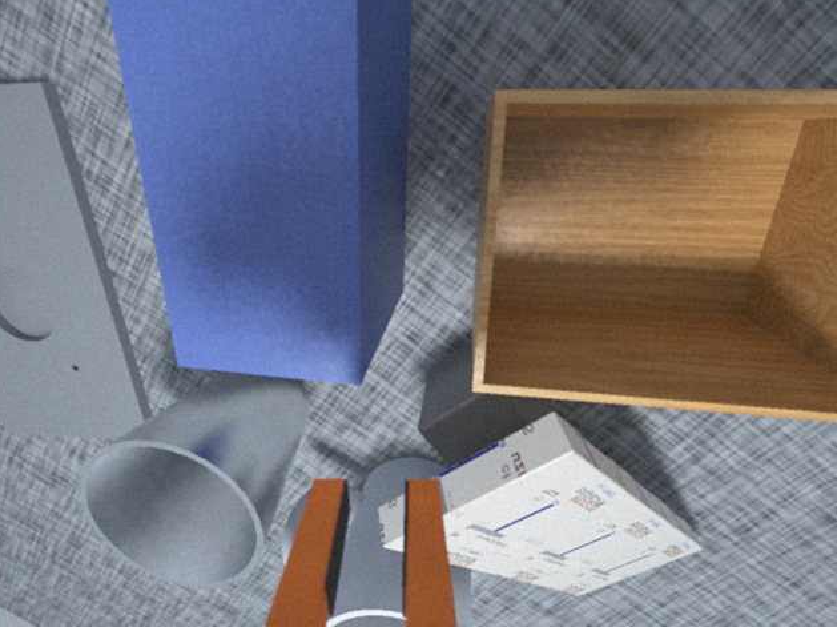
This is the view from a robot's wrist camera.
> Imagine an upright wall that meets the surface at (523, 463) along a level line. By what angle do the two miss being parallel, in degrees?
27
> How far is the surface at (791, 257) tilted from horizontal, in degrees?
90
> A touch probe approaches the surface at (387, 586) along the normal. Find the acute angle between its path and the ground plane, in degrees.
0
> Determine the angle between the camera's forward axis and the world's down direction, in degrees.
23
